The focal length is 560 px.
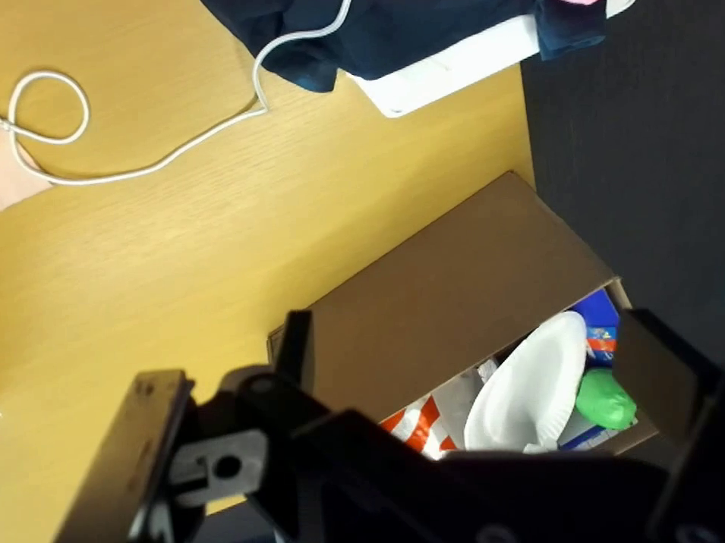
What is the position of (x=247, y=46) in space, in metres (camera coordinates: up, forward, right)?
(0.241, 0.600, -0.122)

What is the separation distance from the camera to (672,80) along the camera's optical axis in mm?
1547

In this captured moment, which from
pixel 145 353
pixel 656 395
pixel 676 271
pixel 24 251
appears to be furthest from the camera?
pixel 676 271

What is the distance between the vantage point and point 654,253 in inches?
75.52

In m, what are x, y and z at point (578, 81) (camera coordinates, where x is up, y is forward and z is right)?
(0.510, 1.489, 0.579)

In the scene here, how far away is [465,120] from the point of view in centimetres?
73.6

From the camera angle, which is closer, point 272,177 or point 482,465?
point 482,465

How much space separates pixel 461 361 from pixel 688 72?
1.376 metres

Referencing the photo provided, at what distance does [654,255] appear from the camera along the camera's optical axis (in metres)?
1.923

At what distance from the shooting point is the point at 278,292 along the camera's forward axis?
2.706 ft

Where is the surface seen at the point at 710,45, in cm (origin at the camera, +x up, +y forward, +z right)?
(61.8, 150.9, 94.7)

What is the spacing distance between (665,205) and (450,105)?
1.392 m

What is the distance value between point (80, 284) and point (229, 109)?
31.5 cm

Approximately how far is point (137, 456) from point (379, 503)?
4.2 cm

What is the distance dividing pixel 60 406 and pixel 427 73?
737 mm

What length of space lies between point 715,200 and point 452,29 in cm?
172.4

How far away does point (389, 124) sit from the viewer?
0.716 metres

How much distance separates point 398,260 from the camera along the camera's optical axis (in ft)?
2.643

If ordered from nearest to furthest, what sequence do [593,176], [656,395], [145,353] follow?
1. [656,395]
2. [145,353]
3. [593,176]

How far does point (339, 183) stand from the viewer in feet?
2.453

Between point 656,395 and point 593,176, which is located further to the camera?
point 593,176

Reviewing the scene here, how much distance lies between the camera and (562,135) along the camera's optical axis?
1.574 meters

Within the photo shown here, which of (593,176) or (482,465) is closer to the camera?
(482,465)
